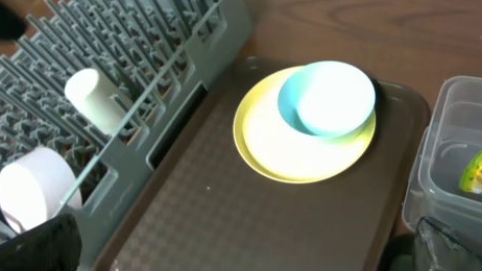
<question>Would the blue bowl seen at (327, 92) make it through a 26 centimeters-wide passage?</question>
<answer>Yes.</answer>
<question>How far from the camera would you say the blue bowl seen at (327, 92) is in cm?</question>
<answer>47.0</answer>
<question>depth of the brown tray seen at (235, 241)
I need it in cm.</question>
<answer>39.6</answer>
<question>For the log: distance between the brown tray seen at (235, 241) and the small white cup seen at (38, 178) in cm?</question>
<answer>24.4</answer>
